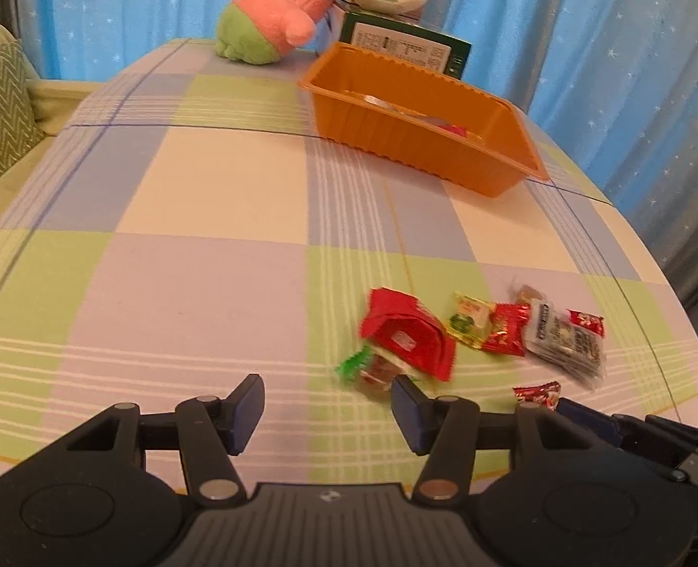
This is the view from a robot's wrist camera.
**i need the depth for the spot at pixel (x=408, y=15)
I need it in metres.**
roughly 0.545 m

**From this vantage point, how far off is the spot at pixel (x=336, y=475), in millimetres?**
roughly 172 mm

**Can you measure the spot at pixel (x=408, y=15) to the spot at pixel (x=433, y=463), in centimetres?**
roughly 71.2 cm

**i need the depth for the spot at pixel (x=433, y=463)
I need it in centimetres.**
roughly 6.9 cm

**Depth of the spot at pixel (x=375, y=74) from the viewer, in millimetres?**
roughly 469 mm

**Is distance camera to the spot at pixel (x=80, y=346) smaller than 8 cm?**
no

